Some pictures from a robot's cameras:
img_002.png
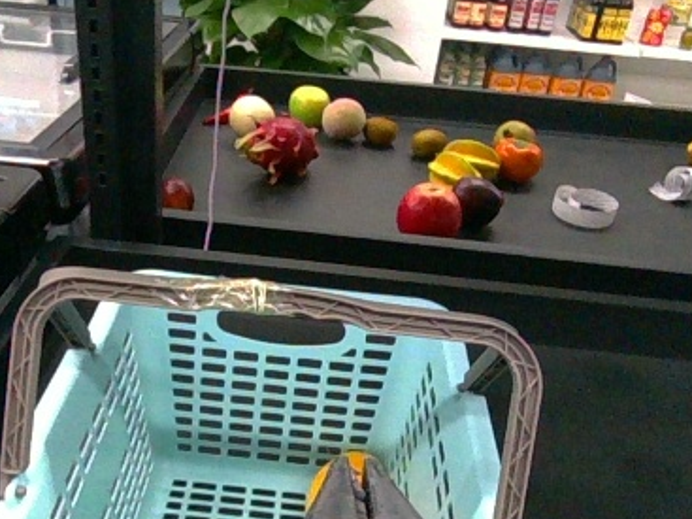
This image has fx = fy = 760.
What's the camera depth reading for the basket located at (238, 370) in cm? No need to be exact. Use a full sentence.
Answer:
From the viewpoint of this photo, the basket located at (238, 370) is 65 cm away.
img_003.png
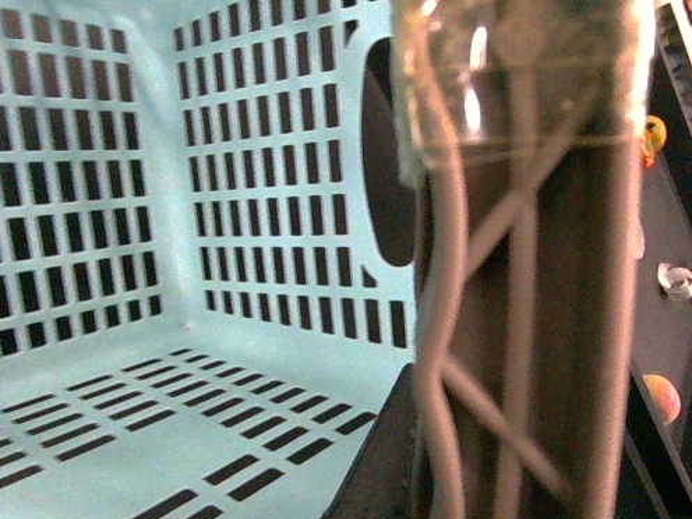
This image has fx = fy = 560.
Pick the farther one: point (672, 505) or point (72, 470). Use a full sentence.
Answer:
In terms of distance to the camera, between point (672, 505) and point (72, 470) the larger belongs to point (672, 505).
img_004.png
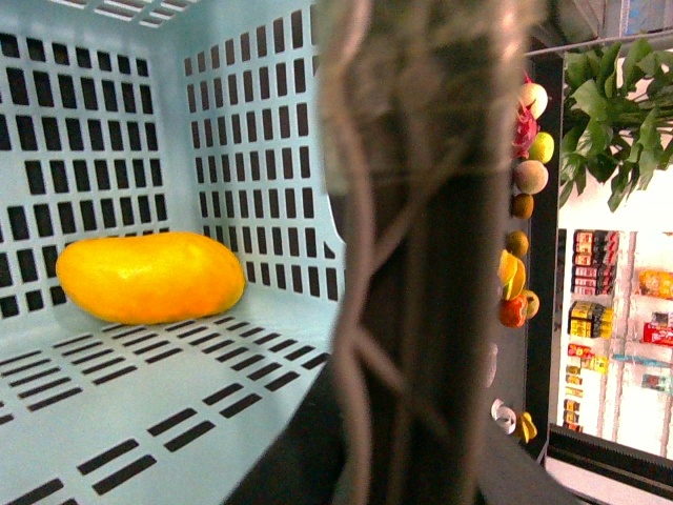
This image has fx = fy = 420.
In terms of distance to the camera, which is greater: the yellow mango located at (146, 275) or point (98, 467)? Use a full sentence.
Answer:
Looking at the yellow mango located at (146, 275) and point (98, 467), the one further back is the yellow mango located at (146, 275).
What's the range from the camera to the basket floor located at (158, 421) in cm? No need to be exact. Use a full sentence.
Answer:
Relative to the camera, the basket floor located at (158, 421) sits at a depth of 20 cm.
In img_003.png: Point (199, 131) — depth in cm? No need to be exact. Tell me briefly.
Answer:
The depth of point (199, 131) is 33 cm.
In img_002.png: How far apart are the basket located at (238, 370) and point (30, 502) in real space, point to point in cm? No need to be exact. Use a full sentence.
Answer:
The basket located at (238, 370) and point (30, 502) sit about 27 cm from each other.
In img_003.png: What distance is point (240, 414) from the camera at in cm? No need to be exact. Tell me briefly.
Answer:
Measured from the camera, point (240, 414) is 27 cm away.
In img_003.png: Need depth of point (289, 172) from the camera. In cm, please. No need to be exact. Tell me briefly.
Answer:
The camera is separated from point (289, 172) by 31 cm.
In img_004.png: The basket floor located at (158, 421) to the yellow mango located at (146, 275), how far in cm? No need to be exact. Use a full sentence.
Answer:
The 3D distance between the basket floor located at (158, 421) and the yellow mango located at (146, 275) comes to 11 cm.
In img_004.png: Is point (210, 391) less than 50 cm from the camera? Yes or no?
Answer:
yes
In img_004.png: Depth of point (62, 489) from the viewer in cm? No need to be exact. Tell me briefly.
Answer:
The distance from the camera to point (62, 489) is 16 cm.
